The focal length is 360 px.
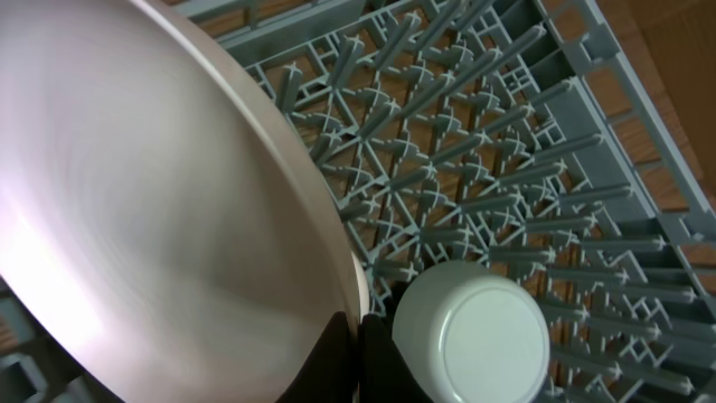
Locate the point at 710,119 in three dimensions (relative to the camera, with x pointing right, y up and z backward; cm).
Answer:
(45.5, 10.3, -46.0)

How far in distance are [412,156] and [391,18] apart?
129 mm

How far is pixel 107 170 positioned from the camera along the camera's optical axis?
5.00 inches

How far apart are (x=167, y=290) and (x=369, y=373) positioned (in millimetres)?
109

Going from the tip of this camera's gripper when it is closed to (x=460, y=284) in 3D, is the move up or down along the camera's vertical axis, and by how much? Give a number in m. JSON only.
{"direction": "down", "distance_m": 0.024}

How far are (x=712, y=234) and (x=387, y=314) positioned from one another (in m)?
0.31

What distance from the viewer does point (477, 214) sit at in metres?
0.35

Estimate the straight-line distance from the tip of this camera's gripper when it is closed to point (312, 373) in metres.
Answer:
0.03

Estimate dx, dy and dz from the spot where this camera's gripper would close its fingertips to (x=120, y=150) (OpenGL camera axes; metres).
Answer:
(-0.079, 0.052, -0.027)

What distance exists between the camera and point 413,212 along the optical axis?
33.9 centimetres

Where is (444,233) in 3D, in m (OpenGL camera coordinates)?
(0.081, -0.030, -0.328)

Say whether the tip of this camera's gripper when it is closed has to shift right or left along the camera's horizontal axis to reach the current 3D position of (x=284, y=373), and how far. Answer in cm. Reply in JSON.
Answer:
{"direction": "left", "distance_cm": 2.5}

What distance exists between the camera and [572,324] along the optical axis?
0.37 m

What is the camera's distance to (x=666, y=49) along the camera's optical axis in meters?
0.47

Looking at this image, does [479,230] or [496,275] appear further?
[479,230]

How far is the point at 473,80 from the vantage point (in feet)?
1.22

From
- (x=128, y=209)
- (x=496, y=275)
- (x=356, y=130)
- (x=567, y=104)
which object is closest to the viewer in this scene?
(x=128, y=209)

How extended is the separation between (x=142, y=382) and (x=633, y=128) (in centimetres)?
43.9

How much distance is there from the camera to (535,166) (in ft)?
1.16

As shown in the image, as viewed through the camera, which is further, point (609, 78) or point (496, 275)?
point (609, 78)

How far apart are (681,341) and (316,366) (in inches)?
17.11

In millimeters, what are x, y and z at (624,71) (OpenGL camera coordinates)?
(234, 112, -311)

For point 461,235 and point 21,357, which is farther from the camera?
point 461,235

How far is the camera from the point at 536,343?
25.6cm

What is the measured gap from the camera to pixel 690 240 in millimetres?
345

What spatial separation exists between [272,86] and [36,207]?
0.676 feet

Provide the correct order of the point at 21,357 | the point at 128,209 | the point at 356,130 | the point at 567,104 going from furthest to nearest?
1. the point at 567,104
2. the point at 356,130
3. the point at 21,357
4. the point at 128,209
